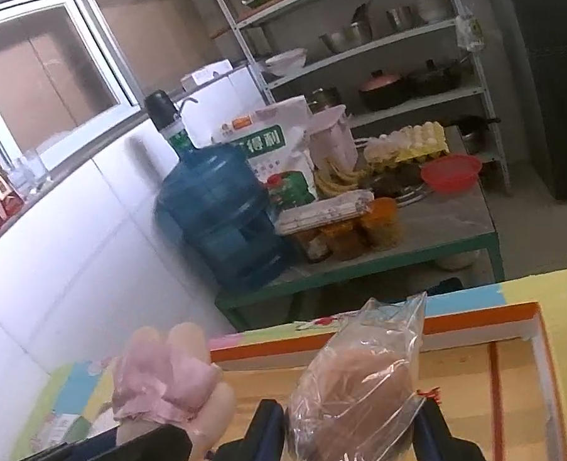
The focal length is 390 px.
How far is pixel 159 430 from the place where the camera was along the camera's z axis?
14.3 cm

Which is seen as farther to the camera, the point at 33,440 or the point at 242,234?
the point at 242,234

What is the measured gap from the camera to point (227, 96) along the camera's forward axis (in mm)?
1573

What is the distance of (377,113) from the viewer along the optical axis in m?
1.828

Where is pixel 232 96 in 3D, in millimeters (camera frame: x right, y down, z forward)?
(-236, -586, 1603)

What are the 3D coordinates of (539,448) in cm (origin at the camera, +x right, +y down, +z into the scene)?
(13.8, 11.5, 15.1)

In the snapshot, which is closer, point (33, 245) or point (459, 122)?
point (33, 245)

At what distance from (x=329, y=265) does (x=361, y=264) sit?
0.091m

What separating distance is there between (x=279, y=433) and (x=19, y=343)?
2.390 ft

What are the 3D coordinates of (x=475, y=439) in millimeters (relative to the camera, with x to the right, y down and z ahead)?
(110, 119, 179)

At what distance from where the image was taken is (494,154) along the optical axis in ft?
5.672

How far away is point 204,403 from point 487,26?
6.957 feet

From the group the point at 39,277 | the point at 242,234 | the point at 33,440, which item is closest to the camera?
the point at 33,440

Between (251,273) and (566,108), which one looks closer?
(251,273)

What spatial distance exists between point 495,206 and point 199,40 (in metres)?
1.798

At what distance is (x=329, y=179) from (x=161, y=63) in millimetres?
981

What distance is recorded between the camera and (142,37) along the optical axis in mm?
1520

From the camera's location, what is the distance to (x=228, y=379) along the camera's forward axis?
339mm

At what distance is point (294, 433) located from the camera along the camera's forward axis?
94 millimetres

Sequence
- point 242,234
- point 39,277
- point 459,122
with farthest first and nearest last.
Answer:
point 459,122
point 242,234
point 39,277

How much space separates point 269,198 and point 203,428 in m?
0.942

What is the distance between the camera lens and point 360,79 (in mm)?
1963

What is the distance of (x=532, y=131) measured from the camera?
5.350 ft
